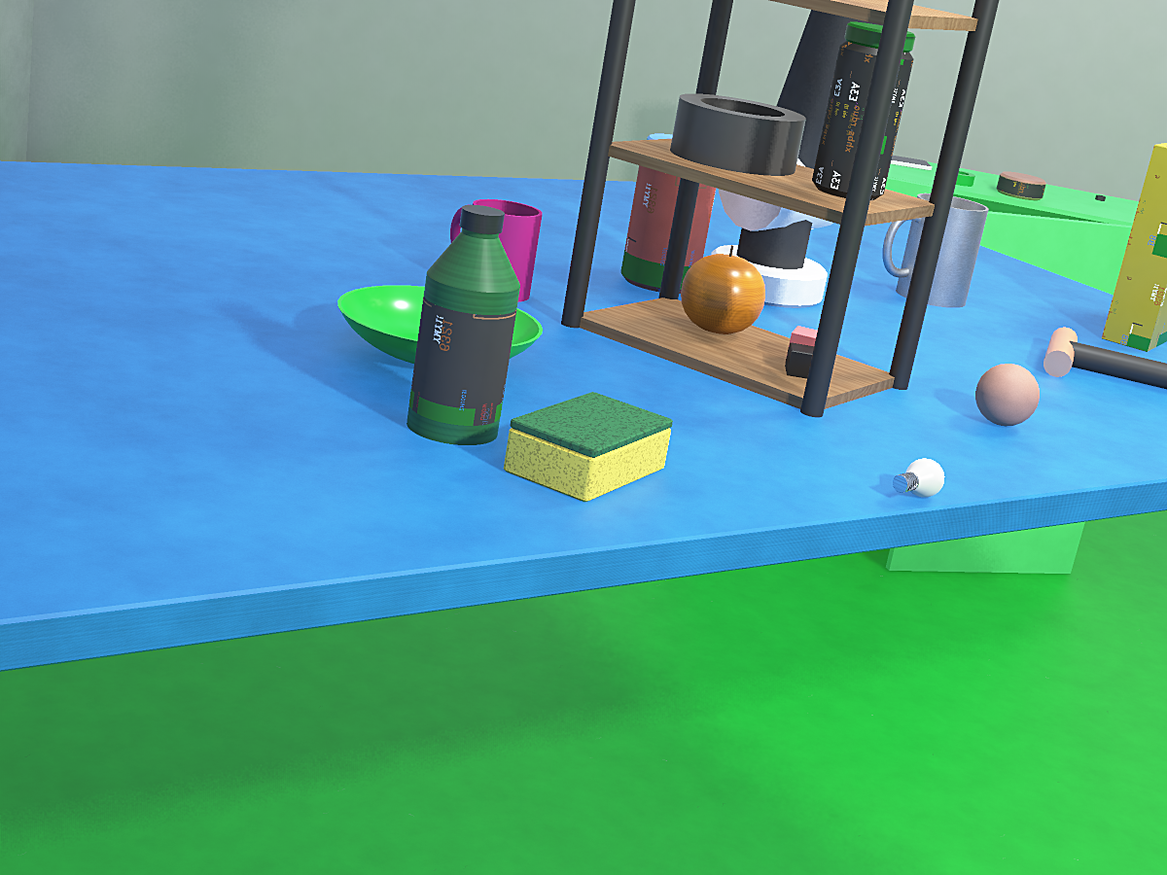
Question: Work out how far the bottle at pixel (465, 335) is from the jar at pixel (853, 110). Use centimetres.
Answer: Approximately 43 cm.

Question: Is the bulb at pixel (920, 478) out past 200 cm from the camera?
Answer: no

Question: Checking: how far is the ball at pixel (1007, 395) from my camera right now (centimetres)?
Answer: About 142 cm.

Question: Guess how far the jar at pixel (853, 110) is from the lens. Use centimetres.
Answer: Its depth is about 139 cm.

Question: Guess how far the bottle at pixel (465, 335) is from the lens. Use centimetres.
Answer: Close to 116 cm.

